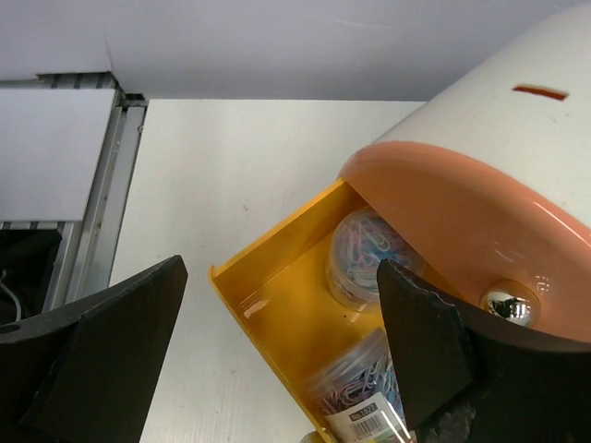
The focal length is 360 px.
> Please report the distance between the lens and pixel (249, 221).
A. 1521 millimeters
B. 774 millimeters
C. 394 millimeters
C
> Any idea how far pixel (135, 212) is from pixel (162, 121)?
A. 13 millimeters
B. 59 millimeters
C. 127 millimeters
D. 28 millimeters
C
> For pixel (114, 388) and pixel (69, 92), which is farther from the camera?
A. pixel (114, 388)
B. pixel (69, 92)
B
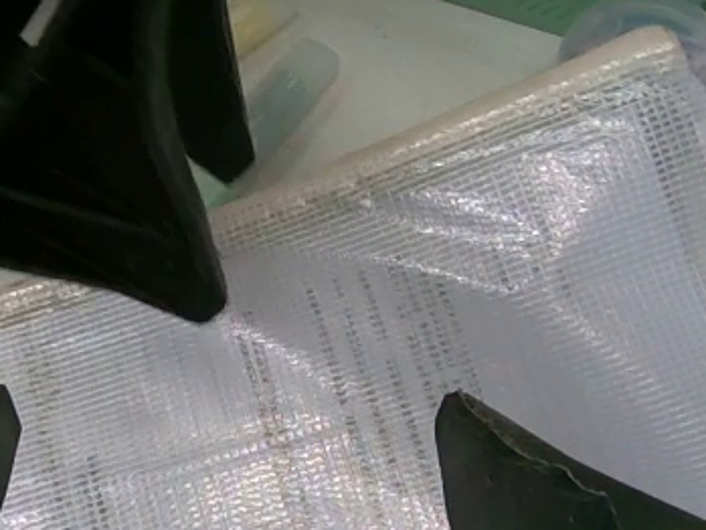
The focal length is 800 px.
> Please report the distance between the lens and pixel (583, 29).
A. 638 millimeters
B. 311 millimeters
B
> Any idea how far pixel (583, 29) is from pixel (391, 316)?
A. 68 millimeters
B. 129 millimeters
B
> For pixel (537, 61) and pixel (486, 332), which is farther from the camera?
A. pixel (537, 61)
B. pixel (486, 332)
A
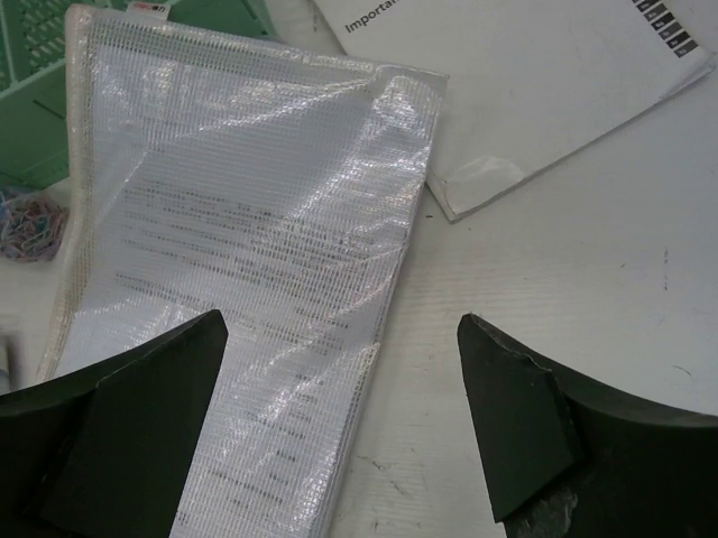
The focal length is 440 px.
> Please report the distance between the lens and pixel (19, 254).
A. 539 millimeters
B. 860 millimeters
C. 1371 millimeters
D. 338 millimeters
D
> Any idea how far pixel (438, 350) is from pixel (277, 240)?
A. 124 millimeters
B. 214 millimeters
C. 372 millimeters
A
